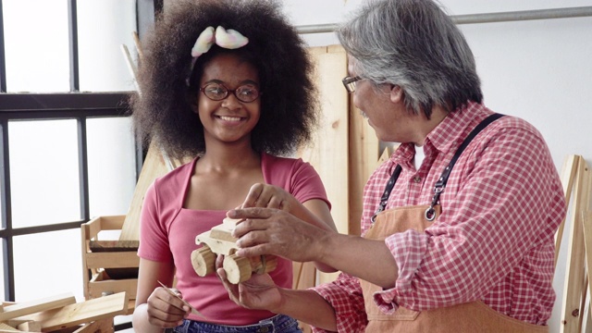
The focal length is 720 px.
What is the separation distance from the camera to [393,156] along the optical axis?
1631 millimetres

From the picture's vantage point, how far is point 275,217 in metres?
1.32

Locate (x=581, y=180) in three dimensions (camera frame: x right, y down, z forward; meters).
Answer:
(1.09, 0.05, 2.76)

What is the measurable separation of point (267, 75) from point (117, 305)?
0.86 metres

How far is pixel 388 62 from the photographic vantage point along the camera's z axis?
1433 millimetres

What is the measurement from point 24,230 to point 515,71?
2.03 meters

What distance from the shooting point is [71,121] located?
3.00 m

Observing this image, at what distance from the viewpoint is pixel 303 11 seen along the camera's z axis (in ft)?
10.9

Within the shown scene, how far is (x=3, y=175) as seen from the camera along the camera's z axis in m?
2.67

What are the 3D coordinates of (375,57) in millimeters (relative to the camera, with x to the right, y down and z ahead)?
(158, -218, 1447)

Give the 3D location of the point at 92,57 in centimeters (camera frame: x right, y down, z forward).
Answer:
(-89, -47, 314)

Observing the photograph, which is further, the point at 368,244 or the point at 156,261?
the point at 156,261

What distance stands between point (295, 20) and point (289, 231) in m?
2.17

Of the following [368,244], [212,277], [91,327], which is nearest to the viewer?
[368,244]

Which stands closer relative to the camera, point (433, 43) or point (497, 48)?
point (433, 43)

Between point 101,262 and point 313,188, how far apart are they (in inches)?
43.0

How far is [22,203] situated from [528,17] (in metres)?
2.07

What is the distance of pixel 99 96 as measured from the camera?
3078 millimetres

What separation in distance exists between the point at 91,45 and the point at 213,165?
1.49m

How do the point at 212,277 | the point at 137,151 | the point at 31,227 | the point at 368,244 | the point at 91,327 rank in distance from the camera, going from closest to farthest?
the point at 368,244 → the point at 212,277 → the point at 91,327 → the point at 31,227 → the point at 137,151

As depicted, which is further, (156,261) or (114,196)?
(114,196)

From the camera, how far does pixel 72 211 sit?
3.03 meters

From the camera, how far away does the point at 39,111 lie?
2.81 meters
